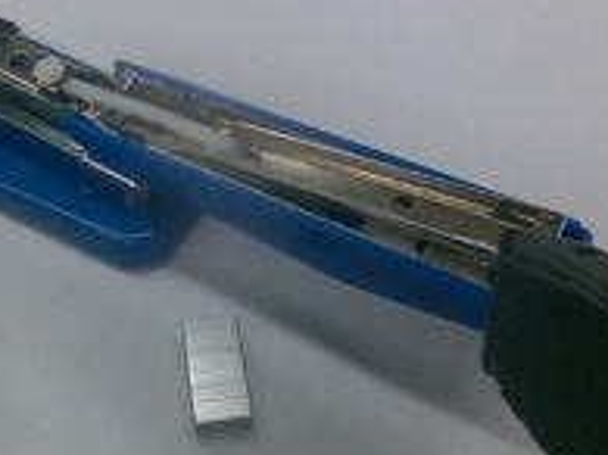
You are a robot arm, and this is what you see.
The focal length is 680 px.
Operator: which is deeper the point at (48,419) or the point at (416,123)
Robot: point at (416,123)
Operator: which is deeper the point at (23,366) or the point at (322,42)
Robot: point at (322,42)
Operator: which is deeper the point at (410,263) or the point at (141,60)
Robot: point at (141,60)
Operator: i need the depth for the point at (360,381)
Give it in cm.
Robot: 15.5
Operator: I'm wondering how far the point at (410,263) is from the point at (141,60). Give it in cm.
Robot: 12.6
